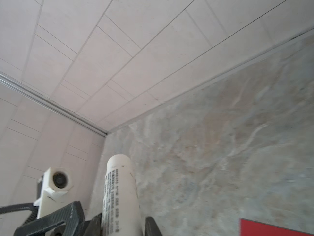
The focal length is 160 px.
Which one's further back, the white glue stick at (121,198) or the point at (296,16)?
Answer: The point at (296,16).
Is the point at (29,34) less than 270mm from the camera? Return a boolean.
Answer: False
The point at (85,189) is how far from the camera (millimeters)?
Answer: 728mm.
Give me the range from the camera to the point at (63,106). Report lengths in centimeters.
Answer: 74cm.
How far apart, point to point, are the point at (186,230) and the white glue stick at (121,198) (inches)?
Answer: 13in.
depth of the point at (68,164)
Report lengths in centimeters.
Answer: 70cm.
